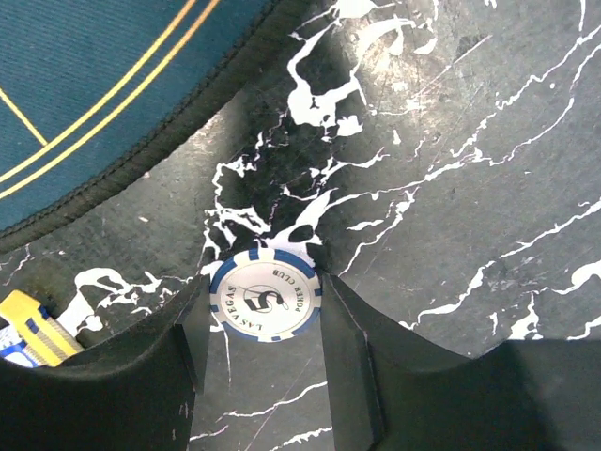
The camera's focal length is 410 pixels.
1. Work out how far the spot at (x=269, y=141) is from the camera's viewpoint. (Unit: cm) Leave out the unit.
13.2
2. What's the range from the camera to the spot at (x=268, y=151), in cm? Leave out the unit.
13.4
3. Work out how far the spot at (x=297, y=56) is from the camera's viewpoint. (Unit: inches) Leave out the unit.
4.7
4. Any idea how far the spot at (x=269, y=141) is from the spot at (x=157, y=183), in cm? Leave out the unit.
4.3
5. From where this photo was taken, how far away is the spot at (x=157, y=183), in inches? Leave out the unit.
5.5
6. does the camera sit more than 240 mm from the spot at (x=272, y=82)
no
